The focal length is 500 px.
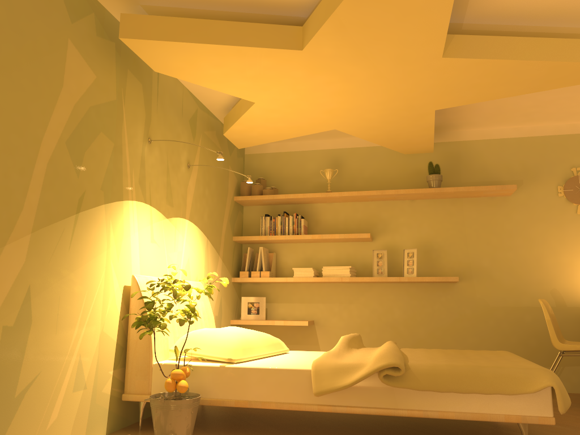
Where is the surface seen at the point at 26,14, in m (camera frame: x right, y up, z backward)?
(-1.20, 0.92, -2.29)

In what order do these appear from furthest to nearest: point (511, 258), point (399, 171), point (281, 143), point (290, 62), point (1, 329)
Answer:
point (281, 143)
point (399, 171)
point (511, 258)
point (290, 62)
point (1, 329)

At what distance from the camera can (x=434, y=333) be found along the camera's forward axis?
4618 mm

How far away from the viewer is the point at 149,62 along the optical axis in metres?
3.03

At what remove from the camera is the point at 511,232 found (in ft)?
15.1

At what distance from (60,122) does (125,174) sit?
24.3 inches

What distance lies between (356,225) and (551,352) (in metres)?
2.05

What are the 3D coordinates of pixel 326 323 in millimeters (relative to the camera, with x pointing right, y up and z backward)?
(353, -1027, -4857)

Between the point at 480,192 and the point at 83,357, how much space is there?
3.51 metres

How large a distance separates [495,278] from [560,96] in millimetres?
1656

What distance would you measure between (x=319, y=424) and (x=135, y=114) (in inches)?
88.6

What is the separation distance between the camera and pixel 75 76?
8.57ft

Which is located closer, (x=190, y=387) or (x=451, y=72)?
(x=190, y=387)

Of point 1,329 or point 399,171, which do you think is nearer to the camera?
point 1,329

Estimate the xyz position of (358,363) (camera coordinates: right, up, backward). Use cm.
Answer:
(36, -77, -264)

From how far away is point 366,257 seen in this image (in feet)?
16.0

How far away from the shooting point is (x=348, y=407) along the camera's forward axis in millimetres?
2593

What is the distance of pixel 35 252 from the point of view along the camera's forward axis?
2.29 meters

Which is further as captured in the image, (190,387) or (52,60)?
(190,387)

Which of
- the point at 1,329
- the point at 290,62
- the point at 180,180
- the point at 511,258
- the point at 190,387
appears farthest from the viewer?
the point at 511,258

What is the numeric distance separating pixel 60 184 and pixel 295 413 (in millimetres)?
2091

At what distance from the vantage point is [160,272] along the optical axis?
344cm

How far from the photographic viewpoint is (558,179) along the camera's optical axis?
460cm
